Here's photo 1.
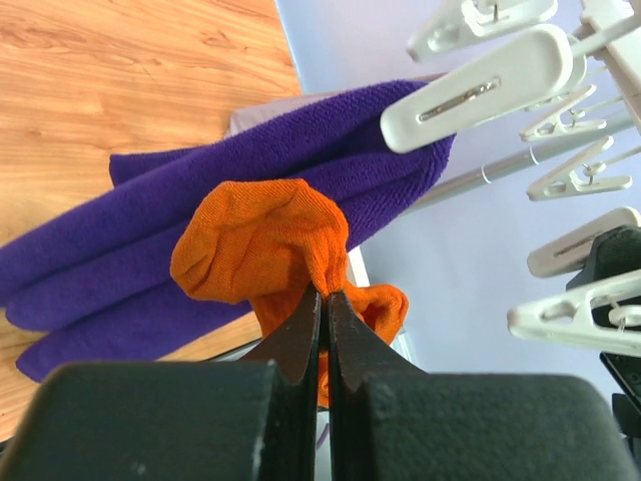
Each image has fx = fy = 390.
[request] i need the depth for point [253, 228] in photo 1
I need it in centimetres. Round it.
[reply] Its depth is about 14 cm.
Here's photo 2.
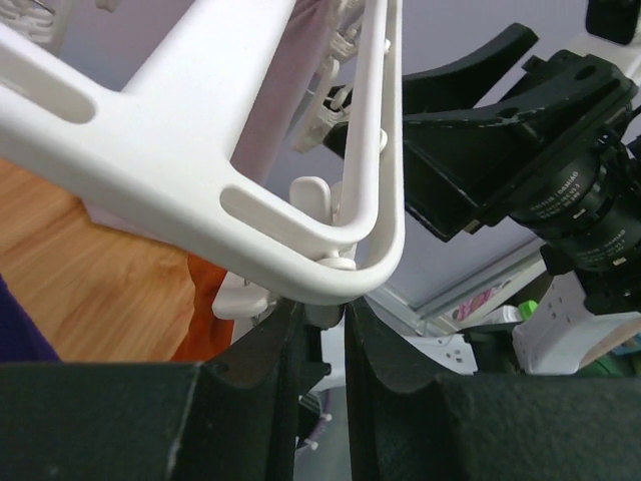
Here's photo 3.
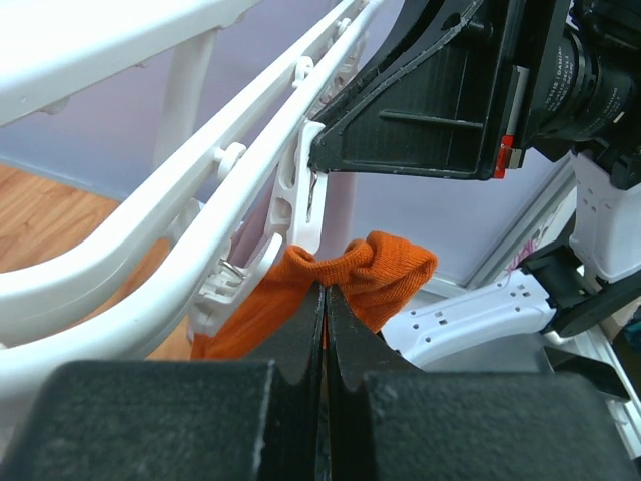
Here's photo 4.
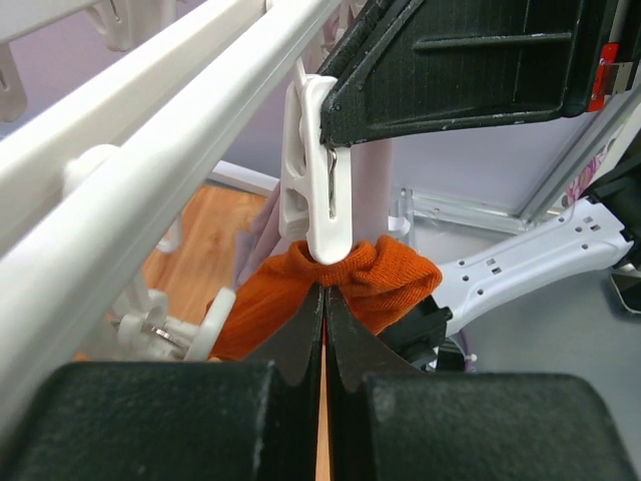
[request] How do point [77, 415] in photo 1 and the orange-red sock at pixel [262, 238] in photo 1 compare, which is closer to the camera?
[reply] Point [77, 415] in photo 1 is the nearer one.
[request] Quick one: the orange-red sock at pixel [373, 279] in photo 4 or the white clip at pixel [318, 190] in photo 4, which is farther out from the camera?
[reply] Farther: the orange-red sock
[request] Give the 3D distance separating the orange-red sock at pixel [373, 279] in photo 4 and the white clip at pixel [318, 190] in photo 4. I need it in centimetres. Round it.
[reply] ~4 cm
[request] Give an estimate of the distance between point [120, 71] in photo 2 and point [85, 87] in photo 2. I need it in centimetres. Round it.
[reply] Approximately 61 cm.
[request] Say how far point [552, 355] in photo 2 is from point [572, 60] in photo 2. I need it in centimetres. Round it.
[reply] I'd say 30 cm.
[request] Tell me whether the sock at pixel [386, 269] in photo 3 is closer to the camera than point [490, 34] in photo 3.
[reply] yep
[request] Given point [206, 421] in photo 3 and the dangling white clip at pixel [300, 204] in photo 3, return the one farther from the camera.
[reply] It would be the dangling white clip at pixel [300, 204] in photo 3.
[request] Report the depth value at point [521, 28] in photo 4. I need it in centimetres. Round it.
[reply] Estimated at 12 cm.
